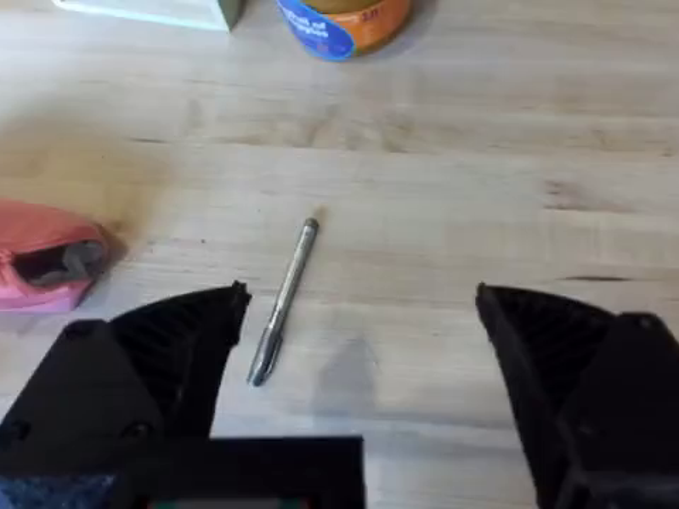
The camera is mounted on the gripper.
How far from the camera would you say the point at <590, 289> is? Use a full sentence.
The range from the camera to the point at <590, 289> is 15.9 in.

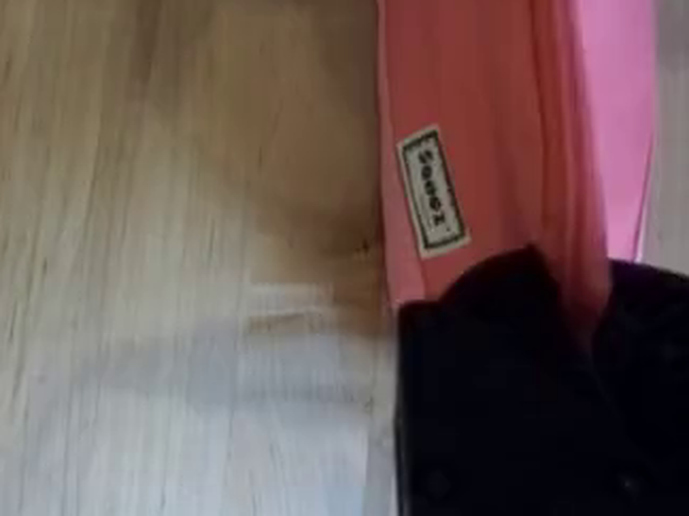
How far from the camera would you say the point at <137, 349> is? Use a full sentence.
The range from the camera to the point at <137, 349> is 10.6 in.

